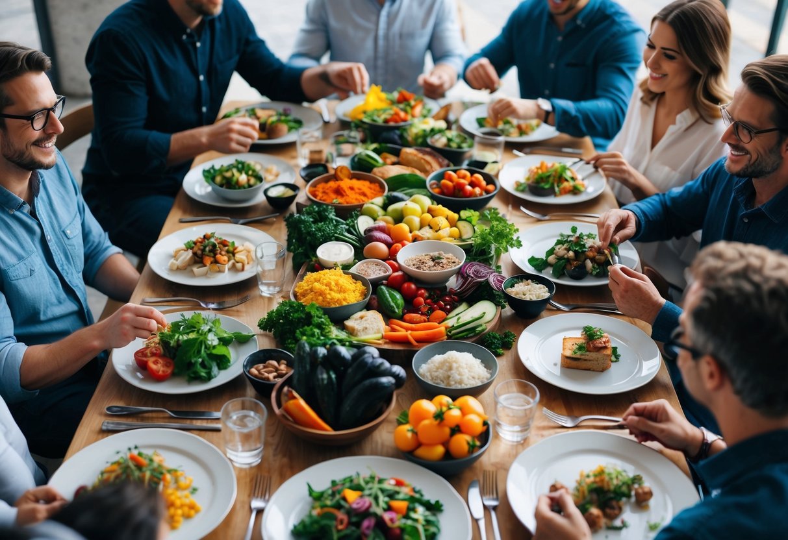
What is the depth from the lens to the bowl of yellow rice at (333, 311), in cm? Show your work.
Edges: (289, 295), (371, 295)
Actual span across the line of sight ≈ 28.0 cm
Apparent span = 371 - 289 = 82 px
Focal length ≈ 670 px
Distance from the camera = focal length × actual span / apparent span = 670 × 28.0 / 82 = 228.8 cm
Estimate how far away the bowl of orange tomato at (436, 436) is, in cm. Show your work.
Edges: (393, 435), (491, 435)
Actual span across the line of sight ≈ 25.4 cm
Apparent span = 491 - 393 = 98 px
Distance from the camera = focal length × actual span / apparent span = 670 × 25.4 / 98 = 173.7 cm
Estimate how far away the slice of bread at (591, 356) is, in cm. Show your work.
Edges: (561, 352), (611, 357)
Actual span across the line of sight ≈ 16.0 cm
Apparent span = √((611 - 561)² + (357 - 352)²) = 50 px
Distance from the camera = focal length × actual span / apparent span = 670 × 16.0 / 50 = 214.4 cm
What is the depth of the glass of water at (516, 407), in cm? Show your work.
Edges: (516, 379), (516, 442)
Actual span across the line of sight ≈ 17.8 cm
Apparent span = 442 - 379 = 63 px
Distance from the camera = focal length × actual span / apparent span = 670 × 17.8 / 63 = 189.3 cm
